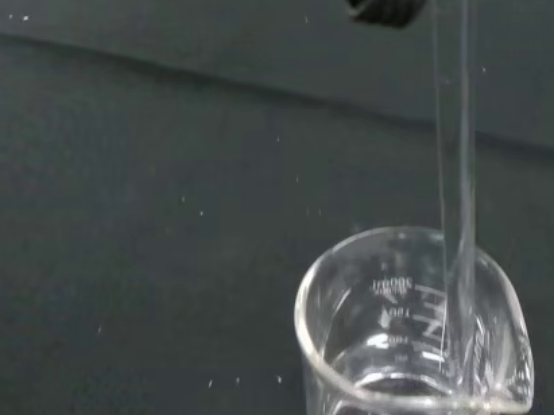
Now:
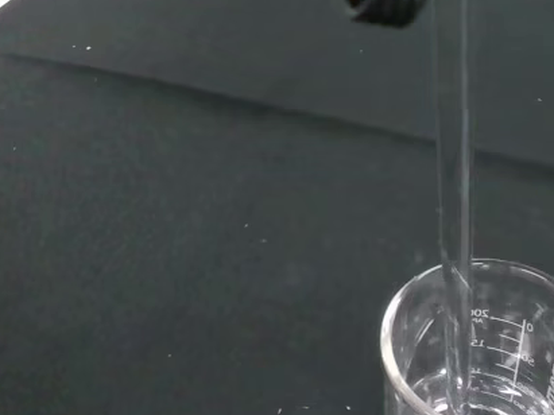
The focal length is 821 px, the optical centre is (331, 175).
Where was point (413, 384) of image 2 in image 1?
[333, 357]
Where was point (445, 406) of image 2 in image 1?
[373, 376]
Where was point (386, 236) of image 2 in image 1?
[324, 207]
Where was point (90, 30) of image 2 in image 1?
out of view
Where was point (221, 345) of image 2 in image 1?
[152, 320]
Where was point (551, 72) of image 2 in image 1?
[497, 41]
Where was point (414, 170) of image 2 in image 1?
[355, 141]
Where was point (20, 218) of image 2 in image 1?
out of view
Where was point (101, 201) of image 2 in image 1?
[33, 174]
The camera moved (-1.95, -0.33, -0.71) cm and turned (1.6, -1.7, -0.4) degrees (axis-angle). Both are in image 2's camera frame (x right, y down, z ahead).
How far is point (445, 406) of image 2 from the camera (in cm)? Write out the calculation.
Same point in image 1: (373, 376)
Lens distortion: small
With the camera's turn undone = (373, 376) rotated by (-1.6, 1.7, 0.4) degrees = (396, 401)
Parallax in x = 396 - 445 = -49 px
Pixels from centre = 396 - 331 = 65 px
Depth = (focal length · move right - pixels from centre · move ahead) / parallax = (821 · (-1.95) - 65 · (-0.71)) / (-49) = (-1600.95 - (-46.15)) / (-49) = -1554.8 / (-49) = 31.7 cm
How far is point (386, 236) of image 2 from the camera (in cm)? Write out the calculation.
Same point in image 1: (324, 207)
Lens distortion: small
With the camera's turn undone = (324, 207) rotated by (-1.6, 1.7, 0.4) degrees = (348, 230)
Parallax in x = 348 - 386 = -38 px
Pixels from centre = 348 - 331 = 17 px
Depth = (focal length · move right - pixels from centre · move ahead) / parallax = (821 · (-1.95) - 17 · (-0.71)) / (-38) = (-1600.95 - (-12.07)) / (-38) = -1588.88 / (-38) = 41.8 cm
